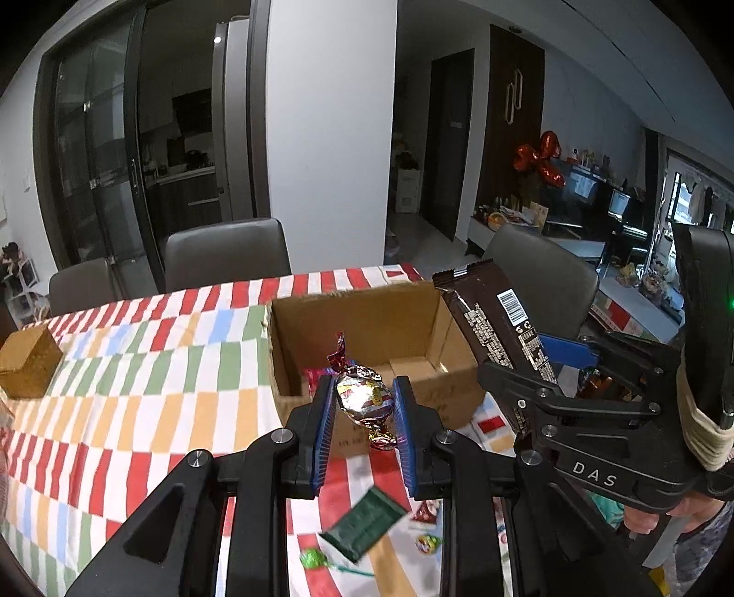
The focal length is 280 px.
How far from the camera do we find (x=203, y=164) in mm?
2637

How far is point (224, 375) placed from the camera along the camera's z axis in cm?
40.2

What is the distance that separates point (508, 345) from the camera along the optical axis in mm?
150

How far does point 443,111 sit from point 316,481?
11.081ft

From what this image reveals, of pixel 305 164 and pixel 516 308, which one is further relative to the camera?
pixel 305 164

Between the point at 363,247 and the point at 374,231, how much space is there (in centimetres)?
10.8

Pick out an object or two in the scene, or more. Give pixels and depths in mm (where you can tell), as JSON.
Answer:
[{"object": "green lollipop", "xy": [310, 560]}, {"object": "foil-wrapped candy", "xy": [365, 398], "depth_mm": 110}, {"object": "green packet", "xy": [365, 524], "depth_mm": 236}, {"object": "striped tablecloth", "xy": [138, 404], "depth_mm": 329}, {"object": "open cardboard box", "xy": [404, 322], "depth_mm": 385}]

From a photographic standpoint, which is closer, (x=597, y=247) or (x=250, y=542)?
(x=250, y=542)

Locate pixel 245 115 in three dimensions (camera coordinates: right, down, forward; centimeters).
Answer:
(-55.7, -92.2, 100.3)

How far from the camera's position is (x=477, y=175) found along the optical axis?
212.5 centimetres

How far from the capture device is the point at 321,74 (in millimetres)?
894

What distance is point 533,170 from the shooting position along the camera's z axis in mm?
1974

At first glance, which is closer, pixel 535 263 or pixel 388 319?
pixel 388 319

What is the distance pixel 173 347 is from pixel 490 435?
0.55m

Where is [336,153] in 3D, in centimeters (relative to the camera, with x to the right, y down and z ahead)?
(-12.7, -72.9, 114.8)

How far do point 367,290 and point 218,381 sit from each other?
0.898 ft

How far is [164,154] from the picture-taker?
2.44 metres

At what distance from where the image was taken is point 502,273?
0.18 meters
